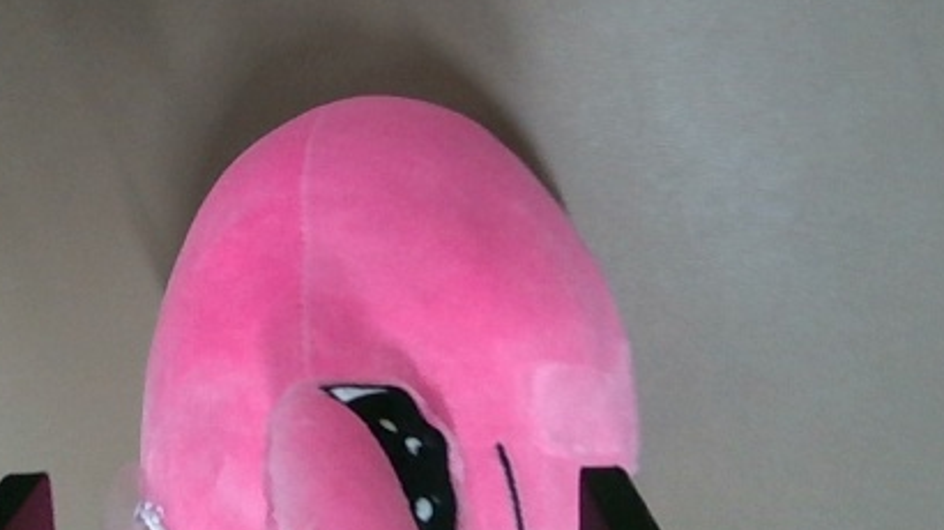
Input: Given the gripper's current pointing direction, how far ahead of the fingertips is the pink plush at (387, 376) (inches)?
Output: In the pointing direction, the distance still to close between the jaws and the pink plush at (387, 376) is 2.3 in.
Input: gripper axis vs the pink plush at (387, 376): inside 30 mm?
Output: Yes.
